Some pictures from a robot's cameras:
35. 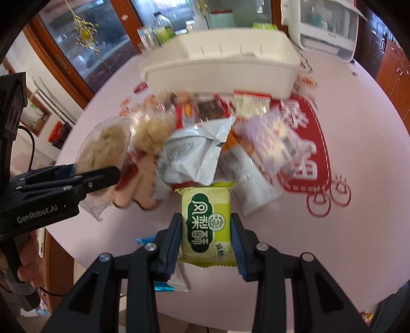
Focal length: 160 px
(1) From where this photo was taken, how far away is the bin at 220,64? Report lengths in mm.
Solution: About 206 millimeters
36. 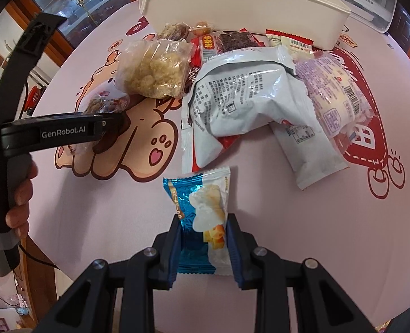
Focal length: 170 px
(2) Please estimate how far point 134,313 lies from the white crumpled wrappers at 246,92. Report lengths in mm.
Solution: About 120 millimeters
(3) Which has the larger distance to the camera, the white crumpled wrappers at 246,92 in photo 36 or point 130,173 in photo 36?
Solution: Point 130,173 in photo 36
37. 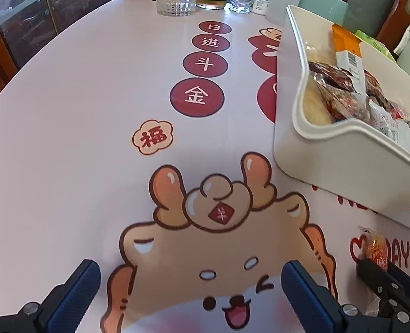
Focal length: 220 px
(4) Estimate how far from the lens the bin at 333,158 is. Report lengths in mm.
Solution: About 137 millimeters
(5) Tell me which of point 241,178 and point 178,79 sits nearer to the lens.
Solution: Point 241,178
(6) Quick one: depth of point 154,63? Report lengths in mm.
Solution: About 249 millimeters
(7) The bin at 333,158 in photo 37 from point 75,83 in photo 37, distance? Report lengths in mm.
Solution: About 277 millimeters
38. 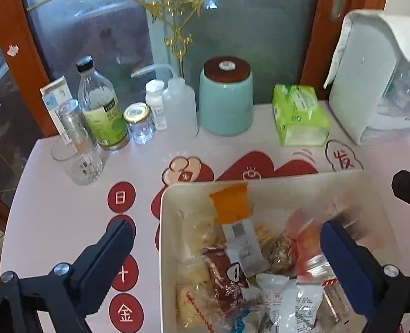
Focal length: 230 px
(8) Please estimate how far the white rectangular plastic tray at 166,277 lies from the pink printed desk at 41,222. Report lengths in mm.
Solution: About 306 millimeters
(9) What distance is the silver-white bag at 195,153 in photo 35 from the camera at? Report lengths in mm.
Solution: About 123 millimeters
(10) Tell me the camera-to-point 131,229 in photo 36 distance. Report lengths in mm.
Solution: About 138 millimeters
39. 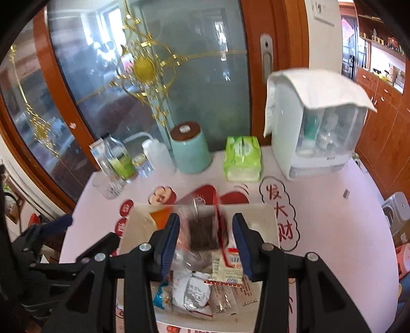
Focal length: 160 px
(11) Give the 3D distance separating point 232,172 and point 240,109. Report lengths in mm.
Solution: About 215 millimeters
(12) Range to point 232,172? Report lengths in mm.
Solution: About 428 millimeters
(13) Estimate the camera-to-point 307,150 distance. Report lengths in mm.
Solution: About 326 millimeters
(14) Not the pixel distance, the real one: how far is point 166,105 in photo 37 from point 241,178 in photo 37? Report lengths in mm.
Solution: About 103 millimeters
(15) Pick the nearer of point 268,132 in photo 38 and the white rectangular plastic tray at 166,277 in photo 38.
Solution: The white rectangular plastic tray at 166,277 in photo 38
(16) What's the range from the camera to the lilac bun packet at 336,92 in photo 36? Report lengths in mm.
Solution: About 108 millimeters
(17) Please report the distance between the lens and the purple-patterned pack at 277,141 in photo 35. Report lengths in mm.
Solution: About 173 millimeters
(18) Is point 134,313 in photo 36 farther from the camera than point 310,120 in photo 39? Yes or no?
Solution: No
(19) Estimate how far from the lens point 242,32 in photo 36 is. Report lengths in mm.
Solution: About 165 millimeters
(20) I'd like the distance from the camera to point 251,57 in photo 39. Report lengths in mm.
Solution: About 326 millimeters
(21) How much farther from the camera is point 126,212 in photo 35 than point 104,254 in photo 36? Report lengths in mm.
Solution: 83 millimeters
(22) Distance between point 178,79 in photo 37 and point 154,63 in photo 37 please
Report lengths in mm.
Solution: About 47 millimeters
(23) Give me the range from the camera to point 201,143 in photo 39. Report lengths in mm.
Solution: About 433 millimeters
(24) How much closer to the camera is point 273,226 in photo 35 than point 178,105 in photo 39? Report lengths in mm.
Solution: 283 millimeters
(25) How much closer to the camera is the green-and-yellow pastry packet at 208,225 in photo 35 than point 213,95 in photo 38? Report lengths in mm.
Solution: 287 millimeters
